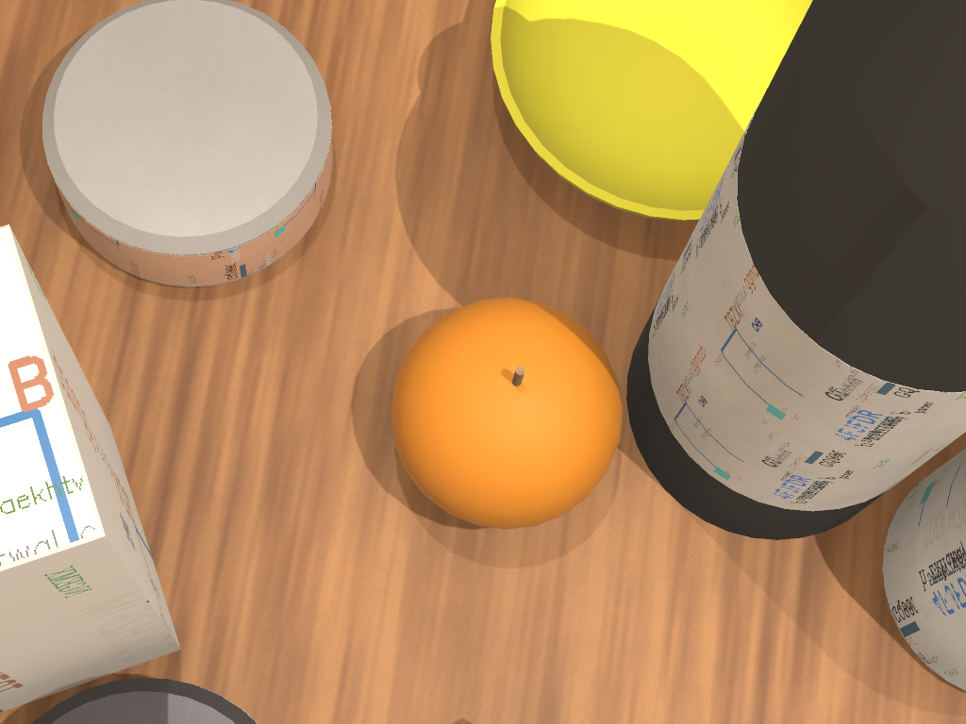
How far from the camera would you say the bowl seen at (640, 90) is? 0.546 metres
At what distance from the camera does the can seen at (190, 139) appear? 0.495 metres
Guess how far point (265, 252) is from the lens. 0.506 metres
Estimate the distance between the camera and point (435, 396). 0.457 metres
Is distance camera to point (66, 690) smaller than 0.24 metres? No
Where along the depth axis is point (88, 145), counting from the camera? 0.492 metres
Tell me how far into the scene point (728, 531) sits, measured from the camera. 0.507 metres
For this image, determine the depth of point (578, 600). 0.498 metres
